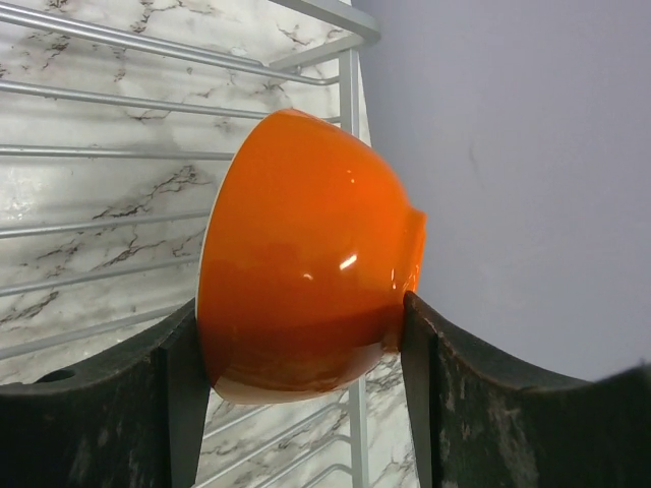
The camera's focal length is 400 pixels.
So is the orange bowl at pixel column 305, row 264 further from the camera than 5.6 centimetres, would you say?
yes
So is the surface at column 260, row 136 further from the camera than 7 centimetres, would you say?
yes
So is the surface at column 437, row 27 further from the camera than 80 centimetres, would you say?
no
